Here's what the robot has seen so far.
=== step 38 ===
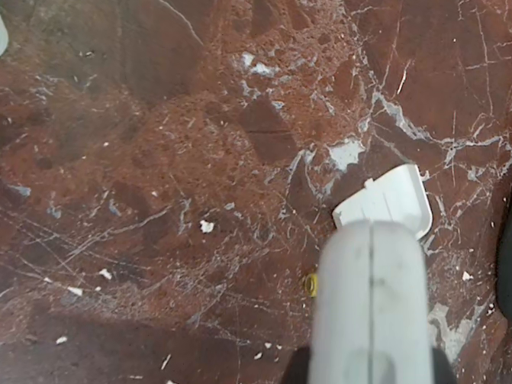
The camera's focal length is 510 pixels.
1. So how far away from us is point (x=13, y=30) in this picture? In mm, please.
Roughly 210 millimeters.
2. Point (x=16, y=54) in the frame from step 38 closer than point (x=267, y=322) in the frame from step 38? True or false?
True.
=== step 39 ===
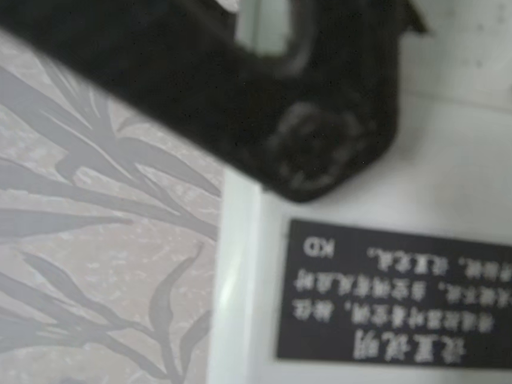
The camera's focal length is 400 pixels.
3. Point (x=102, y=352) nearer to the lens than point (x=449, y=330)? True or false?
False.
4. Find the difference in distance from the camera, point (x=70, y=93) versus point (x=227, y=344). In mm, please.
Roughly 553 millimeters.
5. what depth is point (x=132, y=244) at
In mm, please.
Roughly 580 millimeters.
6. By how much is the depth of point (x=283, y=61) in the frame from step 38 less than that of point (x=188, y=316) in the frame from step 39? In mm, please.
321 millimeters.
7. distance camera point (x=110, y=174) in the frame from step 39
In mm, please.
Roughly 595 millimeters.
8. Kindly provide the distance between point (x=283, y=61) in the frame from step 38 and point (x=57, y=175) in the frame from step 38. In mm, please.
Roughly 104 millimeters.
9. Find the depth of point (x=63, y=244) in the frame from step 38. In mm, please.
Roughly 228 millimeters.
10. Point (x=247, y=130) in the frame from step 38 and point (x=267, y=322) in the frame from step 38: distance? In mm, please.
Roughly 87 millimeters.
